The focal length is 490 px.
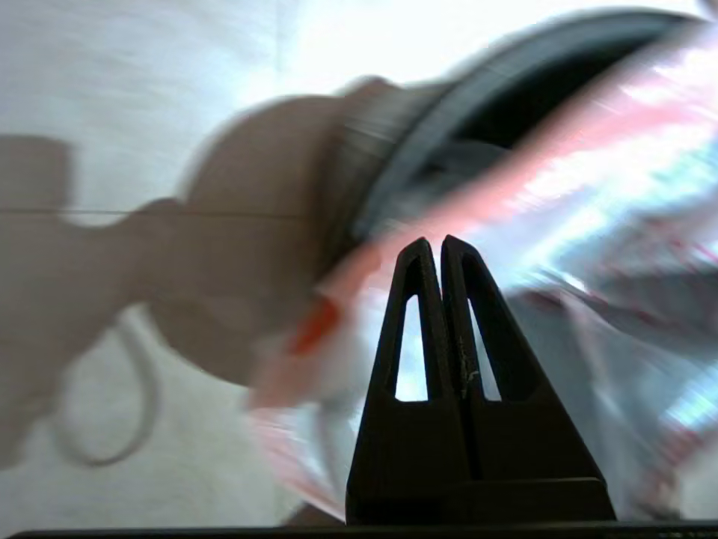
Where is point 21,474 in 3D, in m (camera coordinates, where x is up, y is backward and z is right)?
(-0.168, -0.412, -0.276)

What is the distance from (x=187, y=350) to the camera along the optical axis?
0.436 meters

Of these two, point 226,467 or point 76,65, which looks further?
point 226,467

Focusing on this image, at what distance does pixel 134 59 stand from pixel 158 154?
7.3cm

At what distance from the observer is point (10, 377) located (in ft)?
1.310

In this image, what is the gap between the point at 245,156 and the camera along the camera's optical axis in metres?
0.423

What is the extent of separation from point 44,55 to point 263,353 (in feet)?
0.945

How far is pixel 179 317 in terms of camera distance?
1.409ft

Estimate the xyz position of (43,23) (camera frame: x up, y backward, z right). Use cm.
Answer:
(18.0, -37.1, -23.0)

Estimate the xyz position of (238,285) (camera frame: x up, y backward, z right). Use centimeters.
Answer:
(-1.4, -44.0, -10.8)

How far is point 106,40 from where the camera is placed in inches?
15.11

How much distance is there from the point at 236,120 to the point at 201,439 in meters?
0.287

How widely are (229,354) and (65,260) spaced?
15.0 centimetres

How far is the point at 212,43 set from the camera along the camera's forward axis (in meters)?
0.403

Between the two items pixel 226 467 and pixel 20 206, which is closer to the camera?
pixel 20 206

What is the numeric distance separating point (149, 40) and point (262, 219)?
16.2 centimetres

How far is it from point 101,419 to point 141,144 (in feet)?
0.765

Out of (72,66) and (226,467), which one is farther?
(226,467)

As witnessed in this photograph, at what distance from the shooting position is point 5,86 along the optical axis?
36.9 centimetres

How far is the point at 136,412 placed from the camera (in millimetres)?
432

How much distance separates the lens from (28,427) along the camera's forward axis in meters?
0.408
